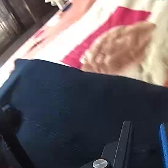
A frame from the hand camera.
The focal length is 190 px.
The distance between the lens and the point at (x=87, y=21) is 35.5 centimetres.
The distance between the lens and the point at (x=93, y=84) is 18.6 centimetres.
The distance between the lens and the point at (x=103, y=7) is 35.6 centimetres.
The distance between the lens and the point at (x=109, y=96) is 16.8 centimetres.
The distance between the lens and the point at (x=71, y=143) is 16.0 centimetres.
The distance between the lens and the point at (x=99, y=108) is 16.7 centimetres.
